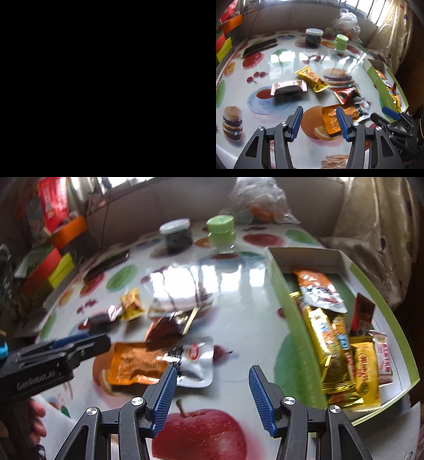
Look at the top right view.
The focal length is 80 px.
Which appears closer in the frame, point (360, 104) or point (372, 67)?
point (360, 104)

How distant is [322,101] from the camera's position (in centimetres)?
16.7

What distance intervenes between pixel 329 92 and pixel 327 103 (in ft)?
0.09

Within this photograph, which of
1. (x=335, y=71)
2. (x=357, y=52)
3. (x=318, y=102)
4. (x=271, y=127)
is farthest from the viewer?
(x=357, y=52)

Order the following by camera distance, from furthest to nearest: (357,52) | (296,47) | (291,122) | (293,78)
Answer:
1. (357,52)
2. (296,47)
3. (293,78)
4. (291,122)

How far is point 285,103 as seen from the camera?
0.15 meters

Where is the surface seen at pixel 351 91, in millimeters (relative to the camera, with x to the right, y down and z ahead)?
(67, 14, 165)

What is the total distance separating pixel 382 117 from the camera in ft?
0.36

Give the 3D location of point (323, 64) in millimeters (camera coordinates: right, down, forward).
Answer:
(9, -59, 238)

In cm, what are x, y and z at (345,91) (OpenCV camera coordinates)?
(5.5, 1.6, 17.2)

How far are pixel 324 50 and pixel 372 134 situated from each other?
300 millimetres

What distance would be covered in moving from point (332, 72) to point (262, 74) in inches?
7.52

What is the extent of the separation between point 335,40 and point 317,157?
0.37m

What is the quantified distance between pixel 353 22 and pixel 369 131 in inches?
19.97

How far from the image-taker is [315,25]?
45.0 cm

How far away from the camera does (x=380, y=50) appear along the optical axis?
0.56 meters

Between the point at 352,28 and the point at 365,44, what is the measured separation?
0.37 metres

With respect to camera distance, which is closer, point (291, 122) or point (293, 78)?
point (291, 122)

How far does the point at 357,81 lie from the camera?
226 millimetres

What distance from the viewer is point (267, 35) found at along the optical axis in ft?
1.08

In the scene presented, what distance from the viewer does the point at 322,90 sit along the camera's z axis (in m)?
0.17

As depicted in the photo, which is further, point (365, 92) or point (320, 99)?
point (365, 92)

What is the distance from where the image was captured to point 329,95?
17.8cm
